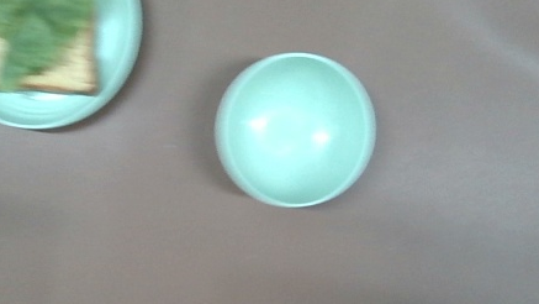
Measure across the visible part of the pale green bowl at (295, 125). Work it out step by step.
True span ≈ 13.5 cm
Opposite edges: (295, 53), (295, 206)
Apparent span = 206 − 53 = 153 px
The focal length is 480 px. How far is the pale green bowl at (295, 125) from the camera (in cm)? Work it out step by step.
Distance from the camera = focal length × true span / apparent span = 480 × 13.5 / 153 = 42.4 cm
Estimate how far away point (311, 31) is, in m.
0.47
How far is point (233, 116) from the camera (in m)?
0.44
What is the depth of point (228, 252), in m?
0.49
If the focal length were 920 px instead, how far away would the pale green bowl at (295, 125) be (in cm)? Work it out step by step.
Distance from the camera = focal length × true span / apparent span = 920 × 13.5 / 153 = 81.2 cm
